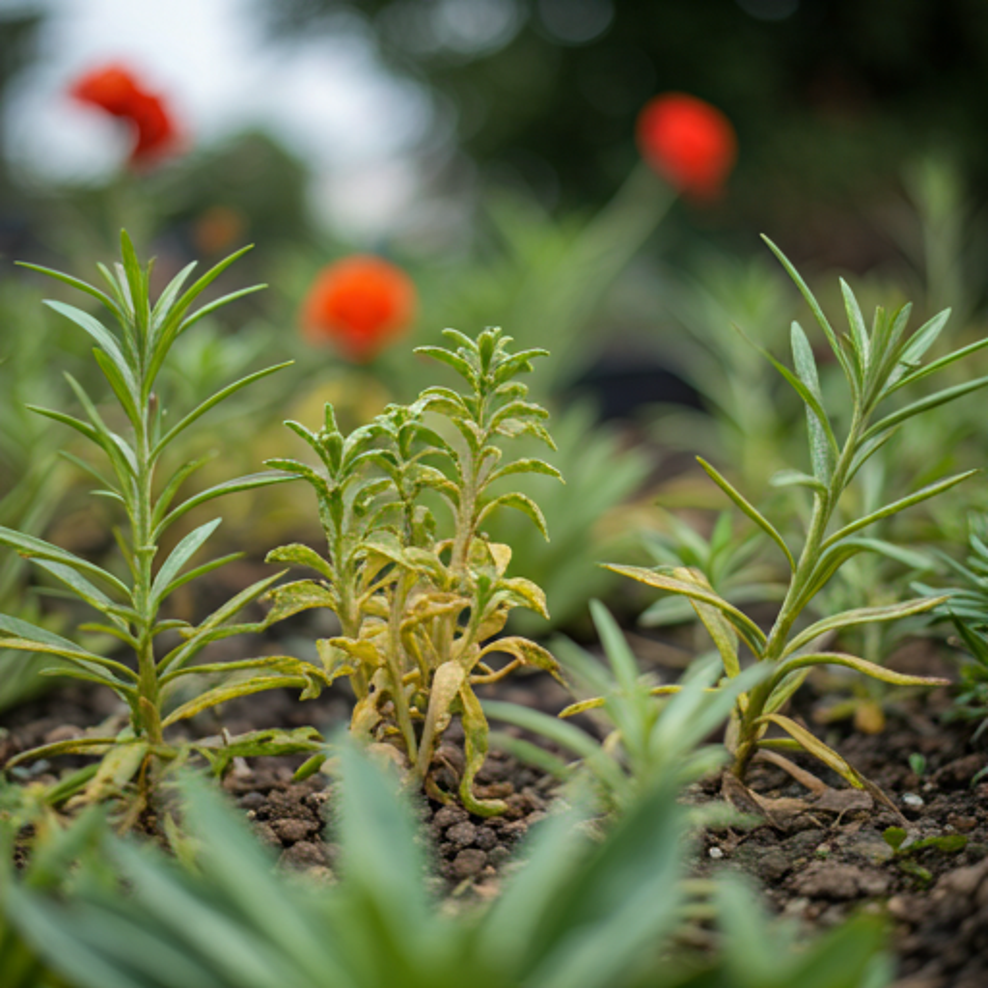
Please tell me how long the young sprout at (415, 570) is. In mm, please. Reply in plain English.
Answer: About 163 mm.
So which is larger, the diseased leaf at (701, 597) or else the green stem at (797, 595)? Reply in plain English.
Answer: my pick is the green stem
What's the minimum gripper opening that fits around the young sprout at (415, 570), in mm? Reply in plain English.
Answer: I'd put it at 97 mm.
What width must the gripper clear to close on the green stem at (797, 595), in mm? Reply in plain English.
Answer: I'd say 7 mm.
